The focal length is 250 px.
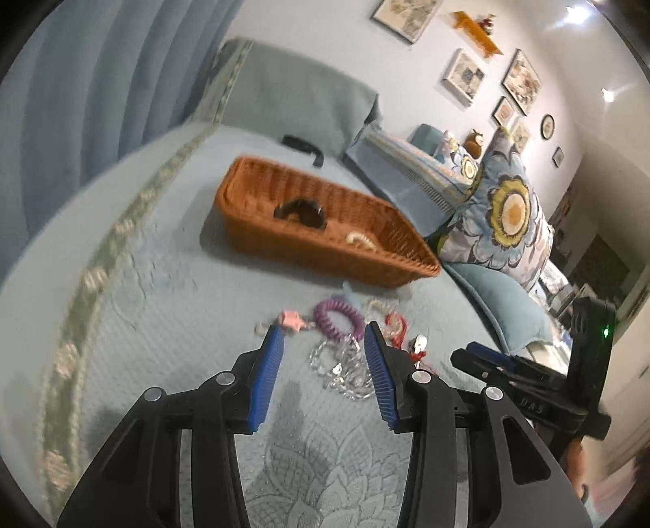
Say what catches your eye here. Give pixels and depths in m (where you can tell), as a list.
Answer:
- black band [303, 213]
- pale blue quilted bedspread [154, 309]: 0.167 m

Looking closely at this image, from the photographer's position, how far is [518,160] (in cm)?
43.2

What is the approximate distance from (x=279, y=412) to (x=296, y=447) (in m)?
0.029

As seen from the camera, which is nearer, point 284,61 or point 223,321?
point 223,321

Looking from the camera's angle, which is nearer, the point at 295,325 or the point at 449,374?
the point at 295,325

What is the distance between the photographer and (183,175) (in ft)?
1.170

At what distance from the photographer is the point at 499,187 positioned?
457 millimetres

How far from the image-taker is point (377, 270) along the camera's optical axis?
292 millimetres

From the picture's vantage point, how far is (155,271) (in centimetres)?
19.4

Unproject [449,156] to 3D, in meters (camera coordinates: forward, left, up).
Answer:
(1.178, -0.700, 0.631)

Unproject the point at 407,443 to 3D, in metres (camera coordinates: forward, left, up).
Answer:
(0.166, -0.070, -0.148)

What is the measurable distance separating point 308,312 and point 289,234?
0.256 ft

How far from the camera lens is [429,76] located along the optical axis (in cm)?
109.0

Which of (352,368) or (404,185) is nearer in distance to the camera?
(352,368)

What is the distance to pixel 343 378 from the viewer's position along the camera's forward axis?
19.8cm

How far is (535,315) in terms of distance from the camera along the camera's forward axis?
455 millimetres

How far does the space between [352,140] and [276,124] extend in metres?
0.379

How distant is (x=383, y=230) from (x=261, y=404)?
39.9cm
